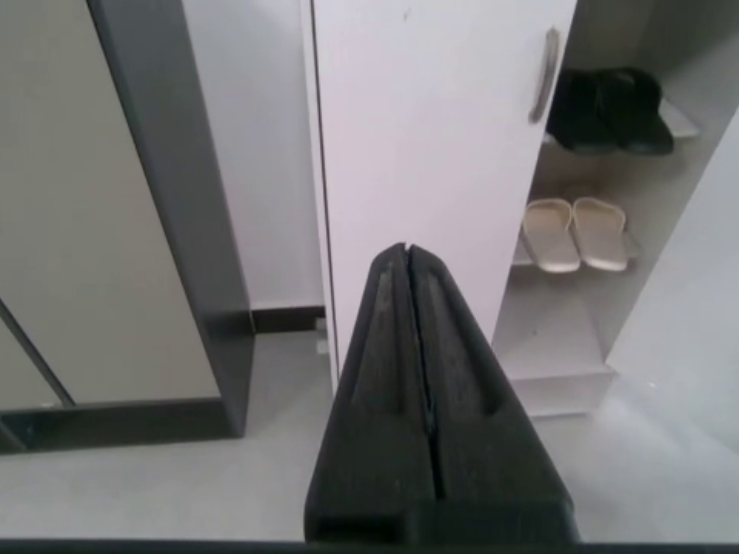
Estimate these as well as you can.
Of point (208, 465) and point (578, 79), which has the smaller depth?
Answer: Point (578, 79).
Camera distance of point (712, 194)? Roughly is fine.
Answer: 596 millimetres.
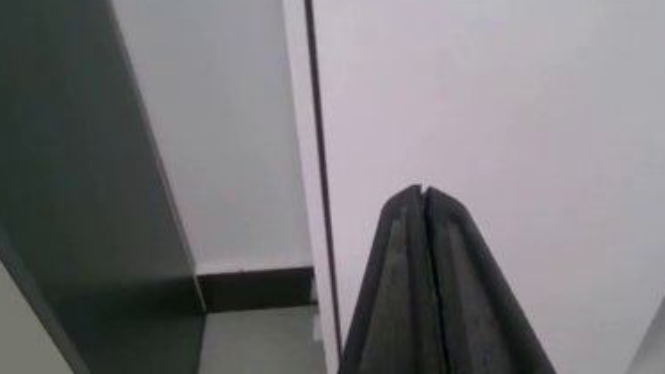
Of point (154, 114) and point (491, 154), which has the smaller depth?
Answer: Point (491, 154).
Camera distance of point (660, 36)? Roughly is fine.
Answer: 270 millimetres.
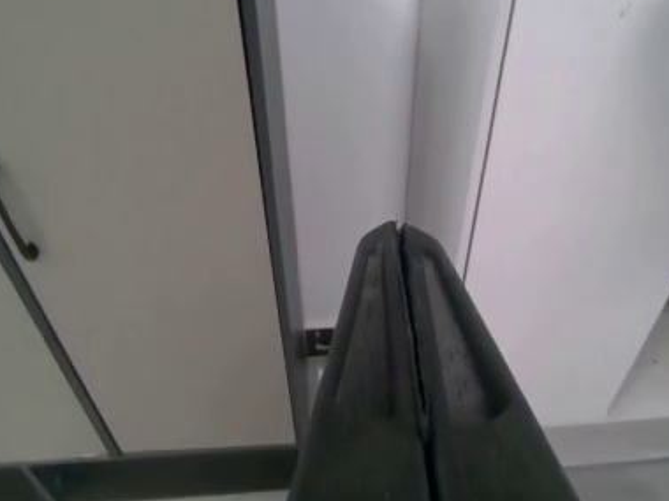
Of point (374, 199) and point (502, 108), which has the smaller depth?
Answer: Point (502, 108).
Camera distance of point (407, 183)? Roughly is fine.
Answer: 798 millimetres.
